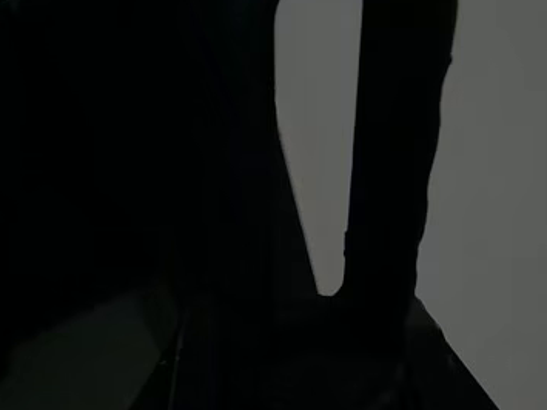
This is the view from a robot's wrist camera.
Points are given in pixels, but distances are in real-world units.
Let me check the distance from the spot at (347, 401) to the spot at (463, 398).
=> 14mm.
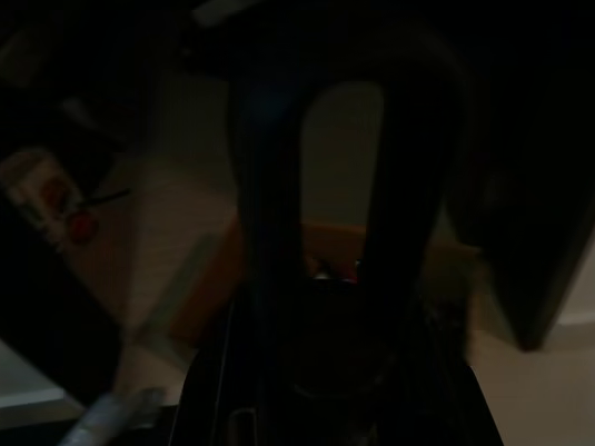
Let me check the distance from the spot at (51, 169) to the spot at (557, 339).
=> 1111mm.
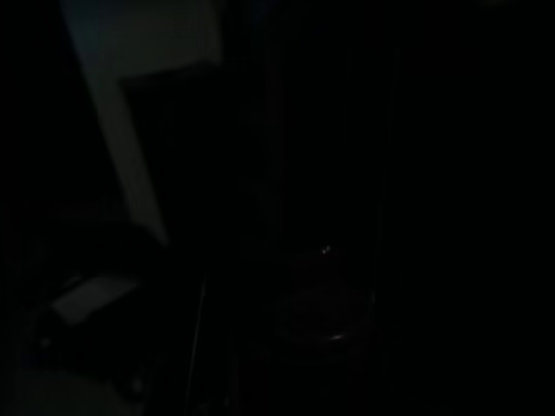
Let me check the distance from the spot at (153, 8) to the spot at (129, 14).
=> 47mm.
